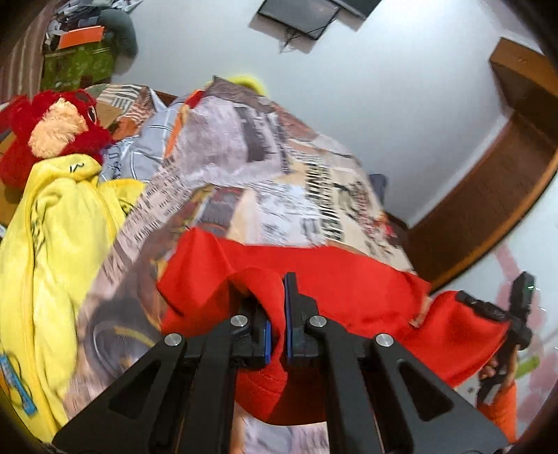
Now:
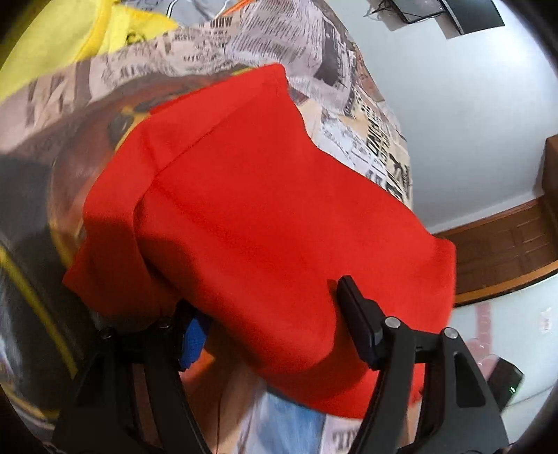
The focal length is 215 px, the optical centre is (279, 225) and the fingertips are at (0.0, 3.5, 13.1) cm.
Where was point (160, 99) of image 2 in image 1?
[163, 249]
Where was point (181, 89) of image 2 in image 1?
[169, 234]
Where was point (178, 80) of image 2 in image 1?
[165, 229]
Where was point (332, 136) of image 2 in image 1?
[268, 210]
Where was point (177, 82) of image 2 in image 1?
[165, 231]
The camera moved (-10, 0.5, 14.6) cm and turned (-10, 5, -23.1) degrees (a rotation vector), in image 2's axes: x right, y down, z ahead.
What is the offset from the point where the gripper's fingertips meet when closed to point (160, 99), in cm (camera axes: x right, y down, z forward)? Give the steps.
In image 1: (163, 249)
Lens distortion: too large to triangulate
Depth by eye ≈ 12.5 cm
Right of the camera ≈ -9.1 cm
Down from the camera ≈ -9.6 cm
Offset = (right, down, depth) - fingertips = (-9.1, -9.6, 12.5) - (0.0, 3.5, 13.1) = (-9.1, -13.1, -0.6) cm
If I closed now, would that point be between the fingertips? no
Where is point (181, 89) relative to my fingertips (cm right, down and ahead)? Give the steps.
In image 1: (169, 234)
Lens distortion: too large to triangulate
Depth by eye ≈ 14.6 cm
Right of the camera ≈ -8.6 cm
Down from the camera ≈ -11.8 cm
Offset = (right, down, depth) - fingertips = (-8.6, -11.8, 14.6) - (0.0, 3.5, 13.1) = (-8.6, -15.3, 1.5) cm
If I closed now, would that point be between the fingertips? no
